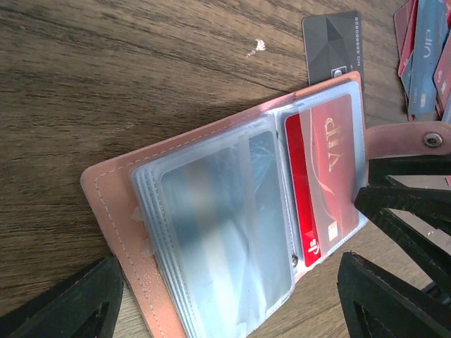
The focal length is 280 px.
Q: Suppose a hand presses on the camera-view right side of the shiny metal snap stud at pixel (433, 139) and shoves it sideways; will the shiny metal snap stud at pixel (433, 139) go away from the gripper or toward the gripper?
A: toward the gripper
Q: Which side edge of the image, right or left, would the thin leather-like cover at pixel (106, 181) reach if pushed sideways along the longest route out?
A: right
